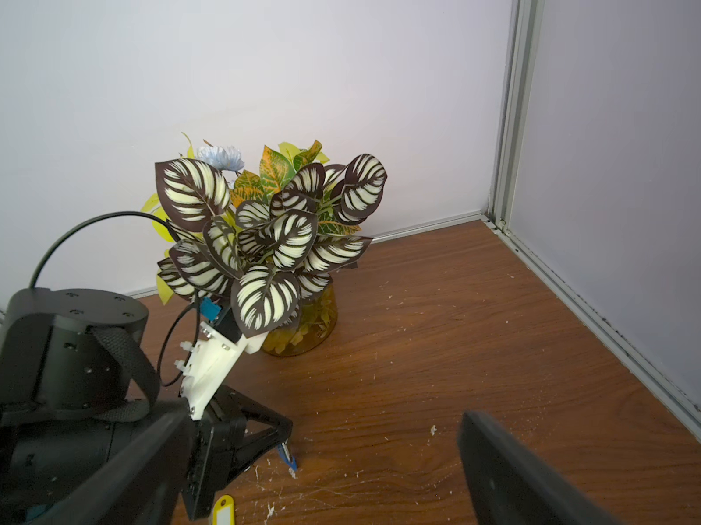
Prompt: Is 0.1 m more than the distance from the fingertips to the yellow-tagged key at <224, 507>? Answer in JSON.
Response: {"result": false}

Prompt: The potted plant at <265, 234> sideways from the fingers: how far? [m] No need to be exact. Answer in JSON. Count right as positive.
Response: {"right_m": -0.04}

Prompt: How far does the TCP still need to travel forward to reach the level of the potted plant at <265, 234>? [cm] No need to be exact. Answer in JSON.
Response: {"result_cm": 17}

